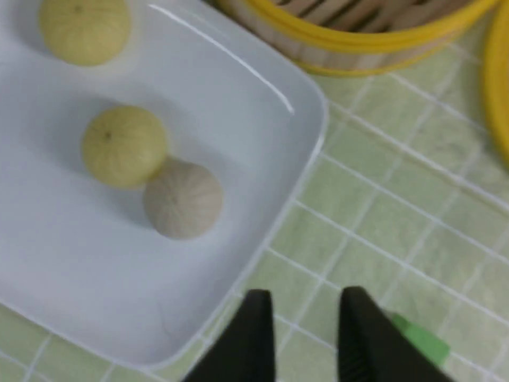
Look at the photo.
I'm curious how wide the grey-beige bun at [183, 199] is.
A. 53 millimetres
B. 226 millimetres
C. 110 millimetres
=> A. 53 millimetres
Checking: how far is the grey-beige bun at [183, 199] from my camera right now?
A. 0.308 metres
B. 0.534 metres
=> A. 0.308 metres
